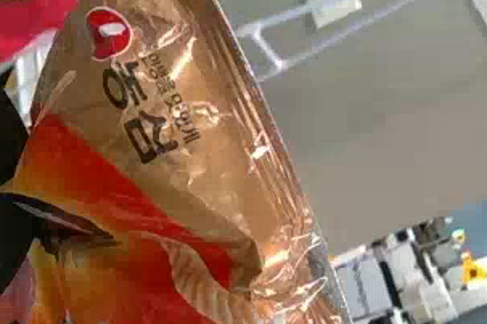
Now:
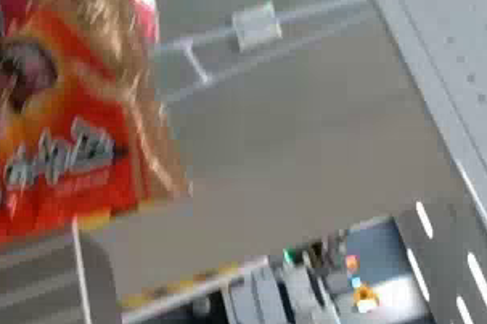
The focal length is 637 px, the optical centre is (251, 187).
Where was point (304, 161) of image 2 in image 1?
[394, 143]
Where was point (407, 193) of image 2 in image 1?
out of view
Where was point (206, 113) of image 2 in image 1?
[283, 100]
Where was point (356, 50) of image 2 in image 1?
[444, 15]
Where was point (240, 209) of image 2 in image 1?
[328, 198]
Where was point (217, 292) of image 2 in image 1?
hidden
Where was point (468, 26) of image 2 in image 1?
out of view
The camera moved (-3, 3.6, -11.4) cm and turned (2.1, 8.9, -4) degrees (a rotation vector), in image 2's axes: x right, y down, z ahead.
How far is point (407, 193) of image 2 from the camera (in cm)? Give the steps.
Same point in image 1: out of view, so can't triangulate
Estimated depth ≈ 206.1 cm
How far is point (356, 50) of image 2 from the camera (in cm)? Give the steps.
Same point in image 1: (444, 15)
Lens distortion: small
Corrected for the turn = (444, 15) rotated by (-2.1, -8.9, 4) degrees = (349, 55)
Shift in x = 349 - 356 = -7 px, too small to triangulate
Estimated depth ≈ 159.8 cm
